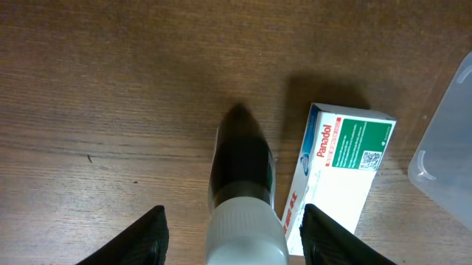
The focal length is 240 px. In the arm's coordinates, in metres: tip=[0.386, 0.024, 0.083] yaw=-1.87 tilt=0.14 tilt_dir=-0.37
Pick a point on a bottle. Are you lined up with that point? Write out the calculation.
Bottle: pixel (246, 241)
Where the gripper would land: (234, 217)
Offset right in the picture ≈ 0.003 m
Offset up in the picture ≈ 0.006 m (as if seen from straight overhead; perspective puts the point's pixel below the landing spot)
Picture right, in the arm's axes = (cos(yaw), sin(yaw)) = (cos(-1.87), sin(-1.87)) = (-0.295, -0.956)
Picture up, in the arm's axes = (-sin(yaw), cos(yaw)) = (0.956, -0.295)
Move = offset right × picture right + offset up × picture up = 0.003 × (-0.295, -0.956) + 0.006 × (0.956, -0.295) = (0.005, -0.005) m
New position = tip + move = (0.386, 0.024) + (0.005, -0.005) = (0.391, 0.019) m
Distance to move = √(0.005² + (-0.005)²) = 0.007 m
Lined up (within 0.02 m)? 0.007 < 0.02, so yes
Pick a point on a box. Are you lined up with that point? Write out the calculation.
Box: pixel (348, 132)
Where the gripper would land: (234, 217)
Offset right in the picture ≈ 0.072 m
Offset up in the picture ≈ 0.016 m
Picture right, in the arm's axes = (cos(yaw), sin(yaw)) = (cos(-1.87), sin(-1.87)) = (-0.295, -0.956)
Picture up, in the arm's axes = (-sin(yaw), cos(yaw)) = (0.956, -0.295)
Move = offset right × picture right + offset up × picture up = 0.072 × (-0.295, -0.956) + 0.016 × (0.956, -0.295) = (-0.006, -0.074) m
New position = tip + move = (0.386, 0.024) + (-0.006, -0.074) = (0.380, -0.050) m
Distance to move = √((-0.006)² + (-0.074)²) = 0.074 m
Lined up (within 0.02 m)? 0.074 ≥ 0.02, so no
